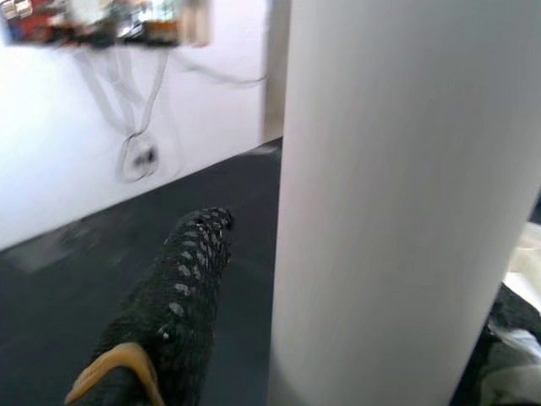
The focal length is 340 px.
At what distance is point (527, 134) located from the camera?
0.046m

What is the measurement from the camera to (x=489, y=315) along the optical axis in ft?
0.198

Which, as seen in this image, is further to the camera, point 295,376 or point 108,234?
point 108,234

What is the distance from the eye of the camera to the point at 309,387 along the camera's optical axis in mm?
66

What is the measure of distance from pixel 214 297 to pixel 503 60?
0.063m

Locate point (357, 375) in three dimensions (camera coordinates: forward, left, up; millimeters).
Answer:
(60, -15, -31)

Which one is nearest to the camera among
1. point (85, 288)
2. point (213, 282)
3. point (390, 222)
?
point (390, 222)

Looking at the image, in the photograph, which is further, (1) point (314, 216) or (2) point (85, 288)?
(2) point (85, 288)

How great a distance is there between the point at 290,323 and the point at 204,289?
0.061ft

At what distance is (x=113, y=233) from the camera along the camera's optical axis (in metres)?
0.444

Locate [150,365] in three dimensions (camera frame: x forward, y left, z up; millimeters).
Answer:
(60, 22, -29)

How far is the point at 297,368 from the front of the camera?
6.6 centimetres

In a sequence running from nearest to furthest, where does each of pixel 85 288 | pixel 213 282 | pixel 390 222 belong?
pixel 390 222 < pixel 213 282 < pixel 85 288

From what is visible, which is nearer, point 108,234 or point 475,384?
point 475,384

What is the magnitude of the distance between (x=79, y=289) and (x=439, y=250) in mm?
386

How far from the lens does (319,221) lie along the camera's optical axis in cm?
5.8

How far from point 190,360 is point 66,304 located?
1.113 ft

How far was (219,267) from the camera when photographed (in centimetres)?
8.0

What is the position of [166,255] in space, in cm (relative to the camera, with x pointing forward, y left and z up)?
(7.5, 2.4, -1.2)

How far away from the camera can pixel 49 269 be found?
1.226ft

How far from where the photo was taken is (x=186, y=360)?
0.205 feet

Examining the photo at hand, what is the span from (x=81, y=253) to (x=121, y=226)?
2.63 inches
